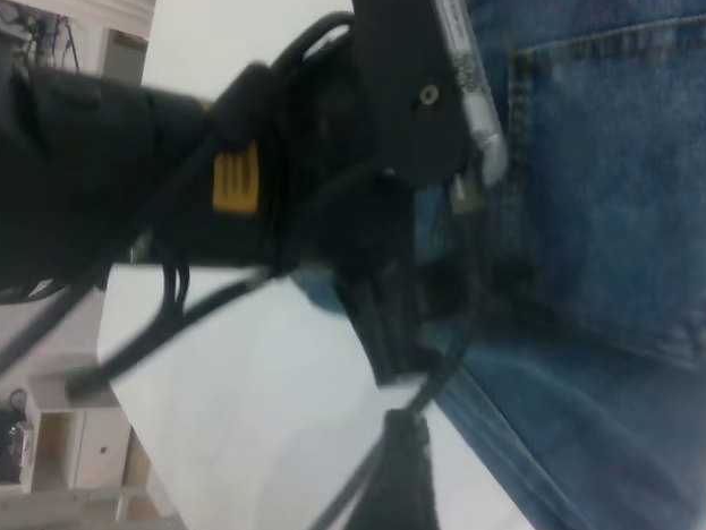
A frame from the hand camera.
Seen from the camera, the pants at (x=627, y=221) lie at a depth of 27.5 centimetres.
Ranking the point at (x=232, y=221) and the point at (x=636, y=16) by depth, the farther comes out as the point at (x=636, y=16).
The distance separating the point at (x=698, y=118) and the pants at (x=627, y=221) is roughly 4.5 centimetres.
The distance between the lens and the point at (x=160, y=429) is 69.7 centimetres.
Seen from the camera, the point at (x=342, y=214) lies at a depth of 23.9 centimetres.
The distance between the lens and the point at (x=609, y=472) is 27.0 centimetres.
The distance from the camera to the point at (x=595, y=357) comes out to 28.1 centimetres.
